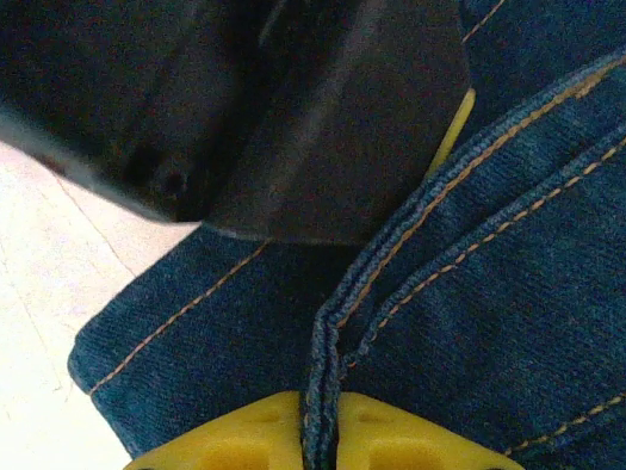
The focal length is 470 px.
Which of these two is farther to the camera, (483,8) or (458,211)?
(483,8)

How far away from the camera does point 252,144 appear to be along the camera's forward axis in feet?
0.223

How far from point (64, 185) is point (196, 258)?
0.221ft

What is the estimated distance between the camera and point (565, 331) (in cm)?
9.9

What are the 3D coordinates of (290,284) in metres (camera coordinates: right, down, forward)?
(-0.006, 0.013, 0.120)

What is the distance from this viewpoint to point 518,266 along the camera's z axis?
10.3cm

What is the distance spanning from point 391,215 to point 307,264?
32 millimetres

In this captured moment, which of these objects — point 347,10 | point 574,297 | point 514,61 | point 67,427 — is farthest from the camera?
point 67,427

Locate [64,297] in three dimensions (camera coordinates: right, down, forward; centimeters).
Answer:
(-8.3, 2.1, 15.5)

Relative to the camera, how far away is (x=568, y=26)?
12.0cm

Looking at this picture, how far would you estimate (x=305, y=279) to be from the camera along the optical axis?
119 millimetres

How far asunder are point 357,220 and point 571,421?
6.2 cm

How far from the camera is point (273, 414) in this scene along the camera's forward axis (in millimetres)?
80

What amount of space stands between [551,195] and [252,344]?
3.13 inches

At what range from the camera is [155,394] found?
12.1 centimetres

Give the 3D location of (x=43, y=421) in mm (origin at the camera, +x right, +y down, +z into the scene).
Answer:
(-87, 61, 149)

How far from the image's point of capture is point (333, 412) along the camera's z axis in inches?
3.13

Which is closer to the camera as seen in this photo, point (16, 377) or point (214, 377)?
point (214, 377)

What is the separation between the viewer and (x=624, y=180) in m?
0.103

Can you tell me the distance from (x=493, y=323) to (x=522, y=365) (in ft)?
0.034

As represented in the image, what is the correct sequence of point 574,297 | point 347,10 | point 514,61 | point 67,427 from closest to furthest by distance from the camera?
1. point 347,10
2. point 574,297
3. point 514,61
4. point 67,427
